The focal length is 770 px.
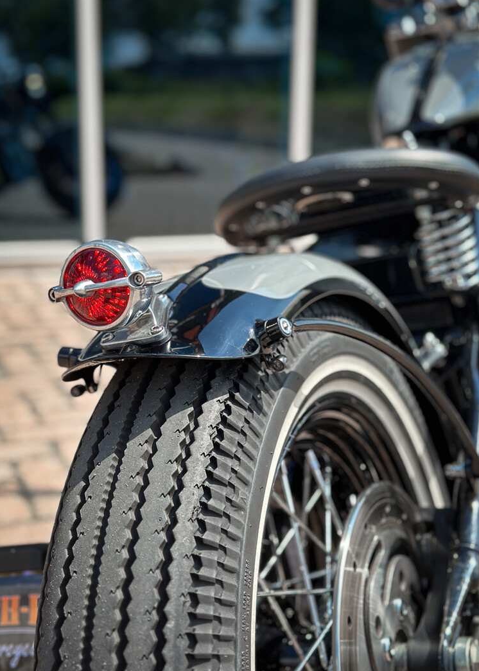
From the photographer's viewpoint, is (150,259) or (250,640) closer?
(250,640)

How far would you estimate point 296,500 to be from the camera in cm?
163

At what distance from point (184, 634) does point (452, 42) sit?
6.77ft

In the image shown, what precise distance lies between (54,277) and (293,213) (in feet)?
14.2

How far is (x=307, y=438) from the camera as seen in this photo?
1.54 m

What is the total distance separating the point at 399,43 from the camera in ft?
9.04

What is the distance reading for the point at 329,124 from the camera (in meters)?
7.02

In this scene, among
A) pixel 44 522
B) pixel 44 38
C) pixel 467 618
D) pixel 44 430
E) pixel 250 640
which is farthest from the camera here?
pixel 44 38

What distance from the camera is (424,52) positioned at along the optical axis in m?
2.44

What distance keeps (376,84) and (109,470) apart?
1833 mm

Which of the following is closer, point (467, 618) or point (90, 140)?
point (467, 618)

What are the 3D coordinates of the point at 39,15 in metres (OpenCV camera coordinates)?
(-1.58, -2.53, 6.06)

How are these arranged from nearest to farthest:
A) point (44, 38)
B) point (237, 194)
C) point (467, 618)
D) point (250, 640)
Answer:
point (250, 640) < point (467, 618) < point (237, 194) < point (44, 38)

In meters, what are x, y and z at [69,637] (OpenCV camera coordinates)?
(-0.23, 0.41, 1.03)

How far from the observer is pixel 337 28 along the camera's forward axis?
6755mm

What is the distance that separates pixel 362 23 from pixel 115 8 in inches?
84.7

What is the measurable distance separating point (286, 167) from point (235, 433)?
755 millimetres

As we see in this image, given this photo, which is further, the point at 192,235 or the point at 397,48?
the point at 192,235

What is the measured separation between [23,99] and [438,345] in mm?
5353

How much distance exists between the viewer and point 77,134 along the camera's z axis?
21.0 feet

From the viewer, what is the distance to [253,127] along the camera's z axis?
6.86 metres

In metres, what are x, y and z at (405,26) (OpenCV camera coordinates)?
(0.59, -1.09, 2.71)

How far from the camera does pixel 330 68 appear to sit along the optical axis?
6.86 meters
